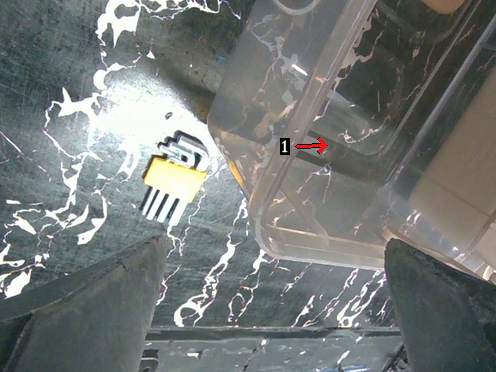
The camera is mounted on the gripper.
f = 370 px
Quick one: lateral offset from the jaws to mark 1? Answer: right by 38 millimetres
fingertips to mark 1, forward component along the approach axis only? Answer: 131 millimetres
